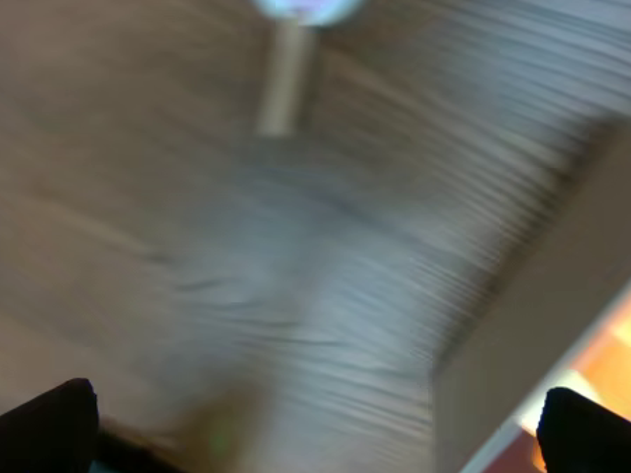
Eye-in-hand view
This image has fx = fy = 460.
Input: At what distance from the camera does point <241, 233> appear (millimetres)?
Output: 281
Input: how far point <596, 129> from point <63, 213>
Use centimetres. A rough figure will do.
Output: 32
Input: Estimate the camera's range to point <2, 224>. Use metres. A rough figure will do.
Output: 0.32
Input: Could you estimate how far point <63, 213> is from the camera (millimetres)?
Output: 303
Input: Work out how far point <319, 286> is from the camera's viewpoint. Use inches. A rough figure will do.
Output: 11
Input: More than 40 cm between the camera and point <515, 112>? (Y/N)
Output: N
